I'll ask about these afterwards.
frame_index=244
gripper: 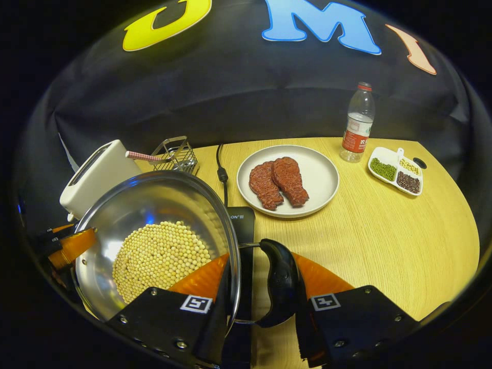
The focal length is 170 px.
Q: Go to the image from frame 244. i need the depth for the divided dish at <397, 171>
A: About 10.8 inches.
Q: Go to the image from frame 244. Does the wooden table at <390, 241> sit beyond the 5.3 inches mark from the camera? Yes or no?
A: Yes.
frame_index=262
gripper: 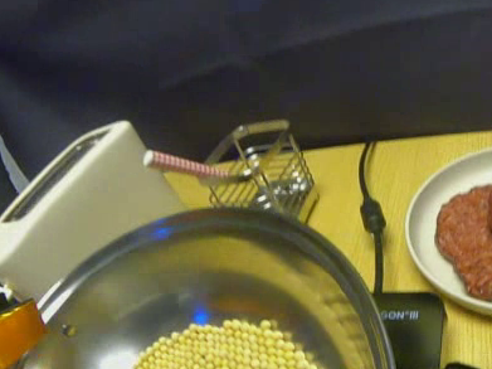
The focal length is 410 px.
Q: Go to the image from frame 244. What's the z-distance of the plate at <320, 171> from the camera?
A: I'd say 13.3 inches.
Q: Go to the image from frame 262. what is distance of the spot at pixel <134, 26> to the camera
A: I'd estimate 19.9 inches.
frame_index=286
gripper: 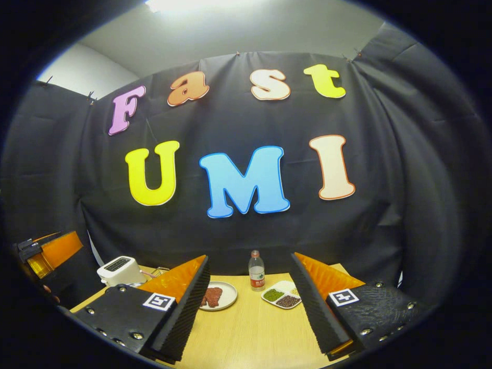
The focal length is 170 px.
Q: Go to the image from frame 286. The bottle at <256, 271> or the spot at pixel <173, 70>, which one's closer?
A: The bottle at <256, 271> is the nearer one.
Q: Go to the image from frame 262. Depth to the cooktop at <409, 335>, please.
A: It's 7.8 inches away.
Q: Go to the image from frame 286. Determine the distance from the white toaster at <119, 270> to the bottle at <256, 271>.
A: 22.1 inches
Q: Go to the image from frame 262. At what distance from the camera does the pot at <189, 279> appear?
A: 11.1 inches.
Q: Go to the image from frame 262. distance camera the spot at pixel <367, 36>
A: Approximately 17.0 inches.
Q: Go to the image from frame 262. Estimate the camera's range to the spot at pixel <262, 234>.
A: That's 9.1 inches.
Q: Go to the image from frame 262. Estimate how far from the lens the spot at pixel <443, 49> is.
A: The camera is 15.7 inches from the spot at pixel <443, 49>.
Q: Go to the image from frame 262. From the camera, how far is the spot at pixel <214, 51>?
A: Depth: 19.6 inches.
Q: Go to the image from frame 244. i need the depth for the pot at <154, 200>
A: Maybe 8.6 inches.
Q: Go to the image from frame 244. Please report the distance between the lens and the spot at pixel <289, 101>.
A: It's roughly 15.2 inches from the lens.
